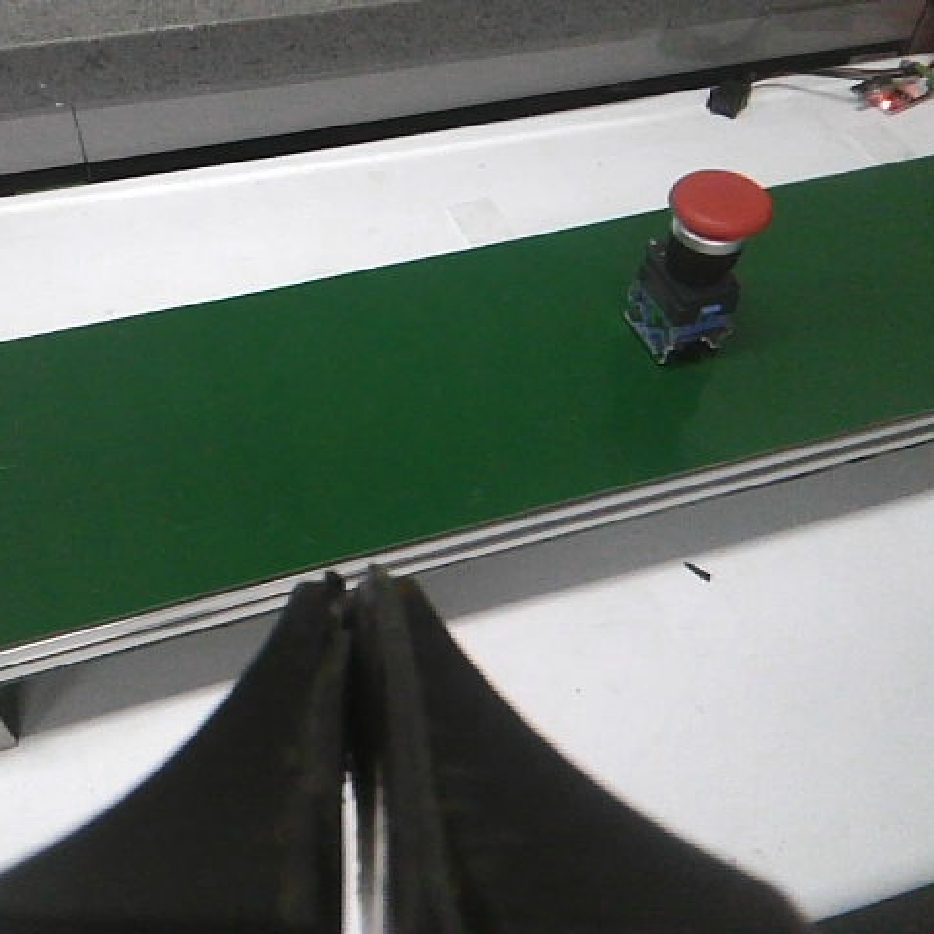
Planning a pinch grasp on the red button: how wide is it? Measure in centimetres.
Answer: about 3.5 centimeters
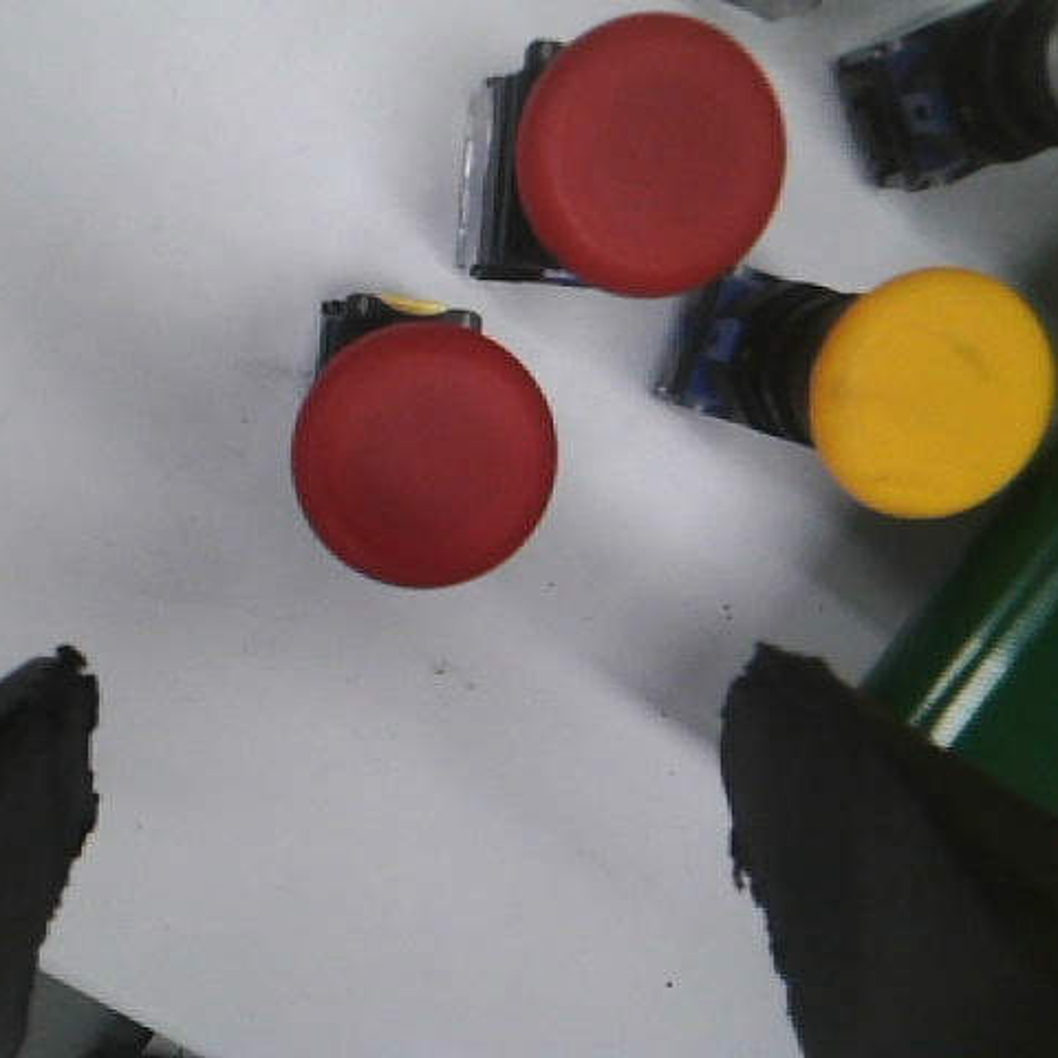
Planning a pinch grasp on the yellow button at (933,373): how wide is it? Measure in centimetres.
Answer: about 3.8 centimeters
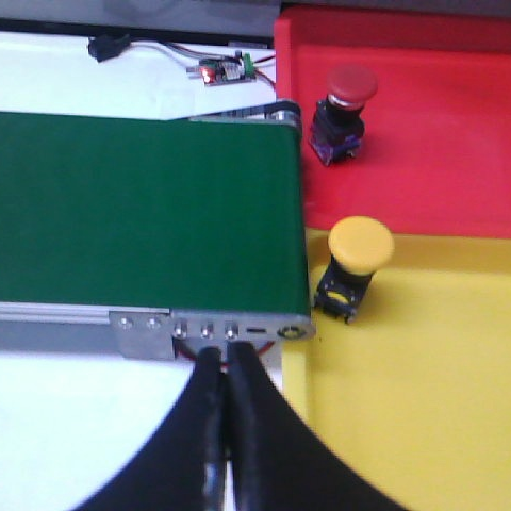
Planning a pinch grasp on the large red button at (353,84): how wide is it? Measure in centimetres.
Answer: about 3.5 centimeters
